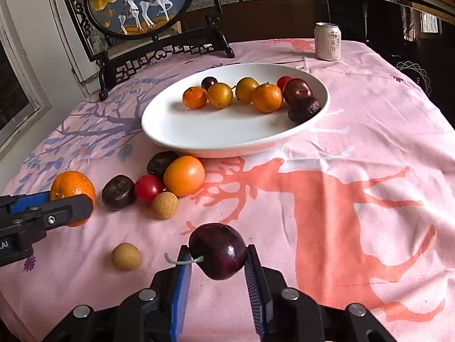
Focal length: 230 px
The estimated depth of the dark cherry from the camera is 10cm.
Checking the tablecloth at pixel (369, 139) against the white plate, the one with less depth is the tablecloth.
